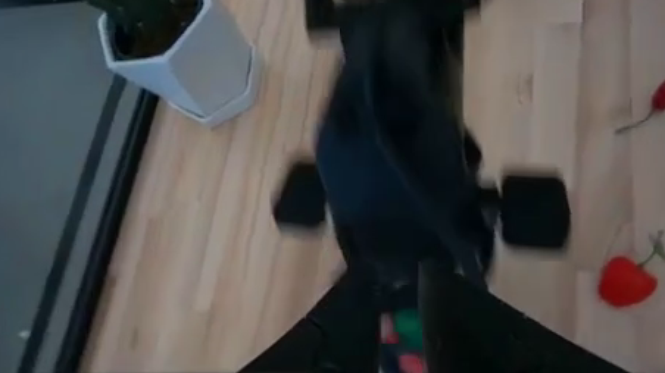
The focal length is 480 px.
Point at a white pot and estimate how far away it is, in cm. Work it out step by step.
Position in the image: (202, 77)
Endpoints: (135, 83), (231, 17)
Size in pixels = sqrt((231 - 135)^2 + (83 - 17)^2) = 116 px
Real size: about 12.8 cm
Distance from the camera = focal length * real size / size in pixels = 480 * 12.8 / 116 = 53.0 cm
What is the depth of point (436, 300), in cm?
8.8
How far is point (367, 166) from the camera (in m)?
0.17
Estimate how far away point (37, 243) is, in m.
1.80
